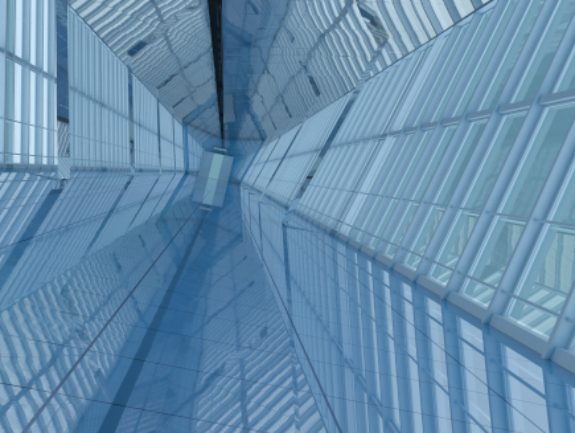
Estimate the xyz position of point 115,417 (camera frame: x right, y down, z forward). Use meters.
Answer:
(-0.53, 0.59, 4.11)

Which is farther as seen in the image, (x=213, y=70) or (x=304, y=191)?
(x=213, y=70)

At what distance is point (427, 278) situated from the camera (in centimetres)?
1412

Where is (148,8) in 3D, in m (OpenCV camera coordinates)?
(-3.19, -4.49, 25.73)

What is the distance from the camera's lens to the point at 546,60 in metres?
27.5

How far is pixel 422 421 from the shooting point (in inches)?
203

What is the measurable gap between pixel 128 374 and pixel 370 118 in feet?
67.3

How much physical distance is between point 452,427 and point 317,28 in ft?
62.5

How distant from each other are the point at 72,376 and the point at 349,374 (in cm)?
181

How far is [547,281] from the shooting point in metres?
24.6

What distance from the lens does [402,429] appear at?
4.89 metres

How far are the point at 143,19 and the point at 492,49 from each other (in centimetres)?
920

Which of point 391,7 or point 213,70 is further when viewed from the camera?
point 213,70

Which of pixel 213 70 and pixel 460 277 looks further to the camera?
pixel 213 70

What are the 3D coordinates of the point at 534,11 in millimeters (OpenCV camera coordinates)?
(6480, -5077, 29481)

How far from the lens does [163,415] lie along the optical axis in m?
4.29

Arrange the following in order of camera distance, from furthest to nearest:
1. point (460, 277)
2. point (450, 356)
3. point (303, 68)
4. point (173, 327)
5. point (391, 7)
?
point (303, 68) > point (391, 7) > point (460, 277) > point (450, 356) > point (173, 327)

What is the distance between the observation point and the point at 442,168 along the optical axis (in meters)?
16.7

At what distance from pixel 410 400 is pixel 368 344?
5.76ft

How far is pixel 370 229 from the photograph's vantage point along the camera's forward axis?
20.7m

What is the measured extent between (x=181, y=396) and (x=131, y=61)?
137ft

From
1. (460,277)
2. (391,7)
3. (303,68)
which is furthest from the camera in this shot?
(303,68)

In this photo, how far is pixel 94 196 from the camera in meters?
20.1
